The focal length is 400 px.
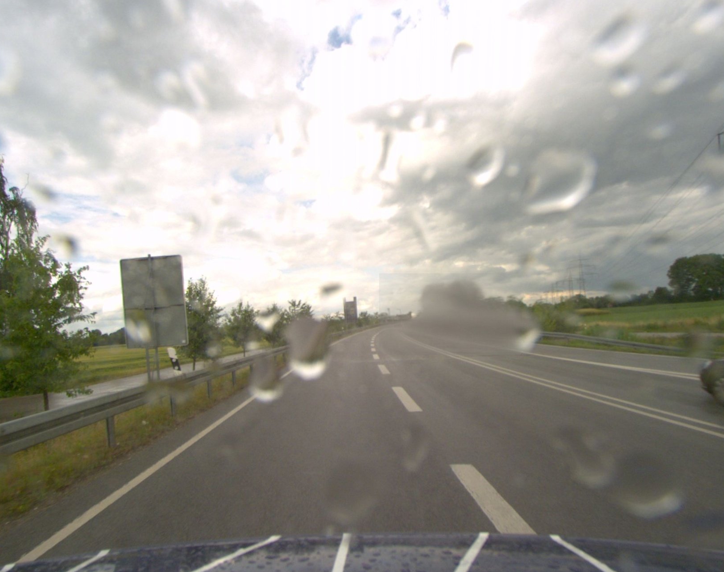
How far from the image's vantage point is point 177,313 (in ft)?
33.1

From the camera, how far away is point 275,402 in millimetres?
9091

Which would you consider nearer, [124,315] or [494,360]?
[124,315]

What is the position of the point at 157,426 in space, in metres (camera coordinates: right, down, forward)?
(-3.70, 2.53, 6.95)

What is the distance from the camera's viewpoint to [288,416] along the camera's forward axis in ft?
24.7

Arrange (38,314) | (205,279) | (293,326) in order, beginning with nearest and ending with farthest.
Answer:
(38,314) → (205,279) → (293,326)

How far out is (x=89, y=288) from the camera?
474 inches

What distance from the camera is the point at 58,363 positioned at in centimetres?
1264

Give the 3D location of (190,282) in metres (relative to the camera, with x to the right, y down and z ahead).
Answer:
(-9.10, -0.16, 21.35)

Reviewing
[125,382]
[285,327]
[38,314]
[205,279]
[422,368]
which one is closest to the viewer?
[38,314]

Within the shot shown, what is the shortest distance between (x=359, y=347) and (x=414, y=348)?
15.2ft

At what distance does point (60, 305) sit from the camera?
11553 mm

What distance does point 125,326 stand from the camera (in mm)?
10019

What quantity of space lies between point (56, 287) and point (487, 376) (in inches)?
522

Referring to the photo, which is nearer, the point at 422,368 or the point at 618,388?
the point at 618,388

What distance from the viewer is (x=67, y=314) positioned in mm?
11258

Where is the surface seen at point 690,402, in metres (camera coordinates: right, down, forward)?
(6.53, 2.34, 8.06)

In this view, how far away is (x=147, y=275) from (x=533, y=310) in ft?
148

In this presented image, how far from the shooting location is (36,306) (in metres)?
10.9

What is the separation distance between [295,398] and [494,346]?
2078 centimetres

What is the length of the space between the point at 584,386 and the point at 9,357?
49.9 ft

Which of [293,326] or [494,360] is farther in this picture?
[293,326]

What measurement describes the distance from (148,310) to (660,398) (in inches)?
473
